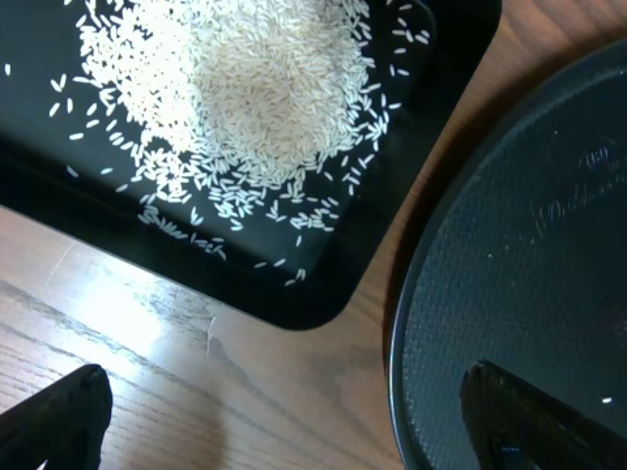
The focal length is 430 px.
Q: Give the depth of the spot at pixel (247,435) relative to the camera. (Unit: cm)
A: 25.5 centimetres, roughly.
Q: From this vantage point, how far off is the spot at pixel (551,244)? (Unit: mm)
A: It's roughly 269 millimetres from the lens.
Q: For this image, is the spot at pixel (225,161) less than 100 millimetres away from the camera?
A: nope
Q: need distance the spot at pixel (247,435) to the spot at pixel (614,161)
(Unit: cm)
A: Close to 27.8 centimetres.
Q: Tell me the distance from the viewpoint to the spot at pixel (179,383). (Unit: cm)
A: About 23.9 centimetres.
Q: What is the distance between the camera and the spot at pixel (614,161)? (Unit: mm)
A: It's about 266 millimetres away.
